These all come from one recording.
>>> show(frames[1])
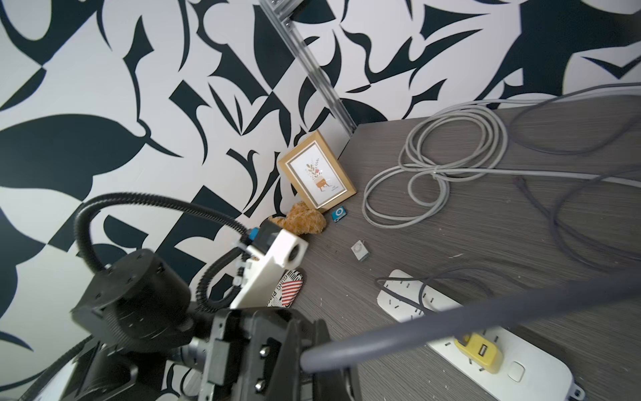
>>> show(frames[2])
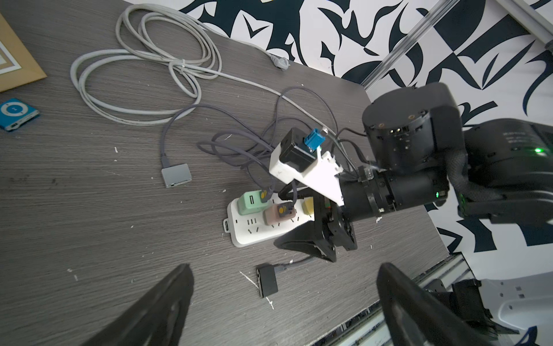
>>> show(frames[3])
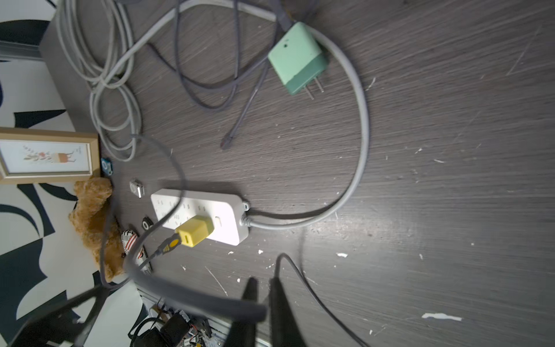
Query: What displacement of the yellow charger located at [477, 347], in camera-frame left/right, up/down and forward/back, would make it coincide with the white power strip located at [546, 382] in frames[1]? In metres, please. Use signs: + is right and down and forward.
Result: +0.06, +0.03, -0.02
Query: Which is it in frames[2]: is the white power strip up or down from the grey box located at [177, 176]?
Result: down
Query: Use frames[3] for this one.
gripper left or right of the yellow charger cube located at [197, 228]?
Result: right
